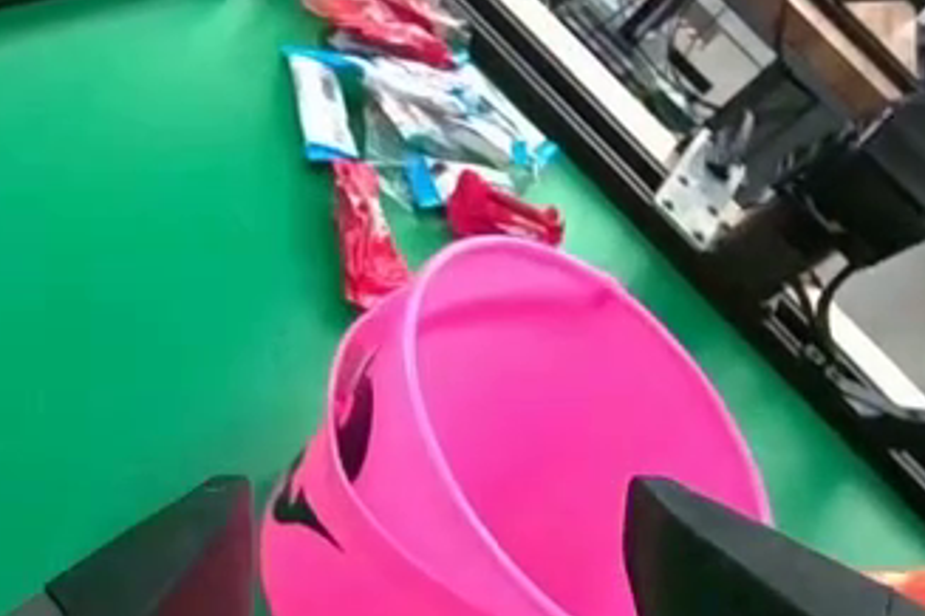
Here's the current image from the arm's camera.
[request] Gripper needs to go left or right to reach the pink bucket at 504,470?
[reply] Right.
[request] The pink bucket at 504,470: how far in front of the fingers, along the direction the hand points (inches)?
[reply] ~9.4in.
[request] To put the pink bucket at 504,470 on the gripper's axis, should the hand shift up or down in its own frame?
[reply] Down.
